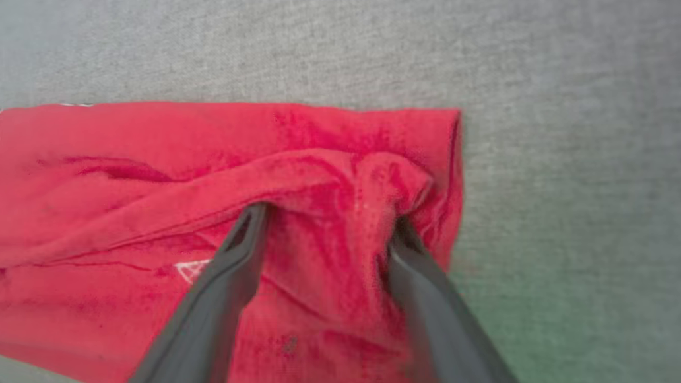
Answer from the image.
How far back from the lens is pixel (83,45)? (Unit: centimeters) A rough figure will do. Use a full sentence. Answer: The distance from the camera to pixel (83,45) is 15 cm.
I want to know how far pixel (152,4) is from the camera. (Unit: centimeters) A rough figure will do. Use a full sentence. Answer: From the lens, pixel (152,4) is about 14 cm away.
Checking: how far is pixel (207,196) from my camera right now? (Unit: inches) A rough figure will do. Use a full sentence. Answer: The distance from the camera to pixel (207,196) is 5 in.
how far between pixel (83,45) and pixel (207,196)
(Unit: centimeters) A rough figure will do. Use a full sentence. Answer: The distance from pixel (83,45) to pixel (207,196) is 12 cm.
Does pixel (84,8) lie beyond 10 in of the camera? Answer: no
